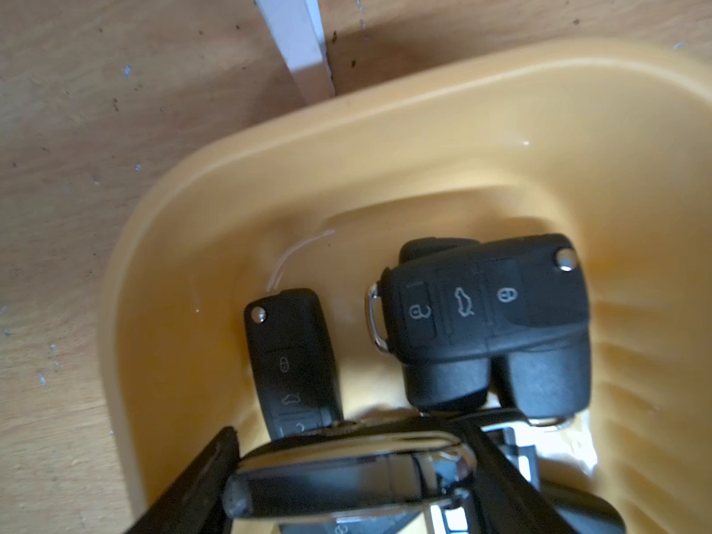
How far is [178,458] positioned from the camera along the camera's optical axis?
89mm

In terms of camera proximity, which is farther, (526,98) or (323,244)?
(323,244)

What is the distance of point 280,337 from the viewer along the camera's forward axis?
11.7 cm

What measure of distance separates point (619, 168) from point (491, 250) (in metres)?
0.039

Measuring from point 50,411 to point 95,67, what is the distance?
160 millimetres

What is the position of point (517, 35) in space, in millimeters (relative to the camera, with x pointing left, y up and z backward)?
(-64, 86, -123)

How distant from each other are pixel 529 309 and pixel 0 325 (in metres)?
0.243

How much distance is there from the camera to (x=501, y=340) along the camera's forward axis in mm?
102

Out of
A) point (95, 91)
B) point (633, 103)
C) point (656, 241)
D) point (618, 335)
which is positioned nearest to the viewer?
point (633, 103)

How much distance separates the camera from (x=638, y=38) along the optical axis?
0.121m

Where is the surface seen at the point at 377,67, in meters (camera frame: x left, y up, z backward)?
(-0.009, 0.078, -0.126)

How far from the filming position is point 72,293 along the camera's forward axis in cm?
14.1

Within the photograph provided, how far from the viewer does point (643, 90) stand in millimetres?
69

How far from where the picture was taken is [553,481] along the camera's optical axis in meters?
0.126

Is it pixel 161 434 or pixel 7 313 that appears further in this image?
pixel 7 313

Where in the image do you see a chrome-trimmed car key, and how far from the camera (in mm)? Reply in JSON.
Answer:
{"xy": [321, 481], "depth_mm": 66}

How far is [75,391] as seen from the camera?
0.471ft

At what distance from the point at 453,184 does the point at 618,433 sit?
0.111 metres
